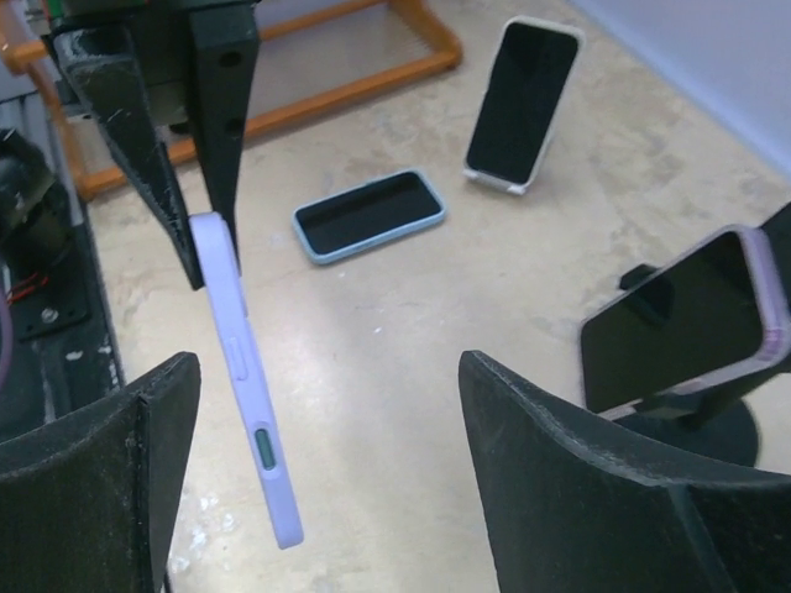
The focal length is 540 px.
Distance from the fingertips to the lavender phone at pixel (x=697, y=328): 9 inches.
Straight-line range from the fingertips to the purple-cased phone at pixel (x=214, y=243): 3 inches.
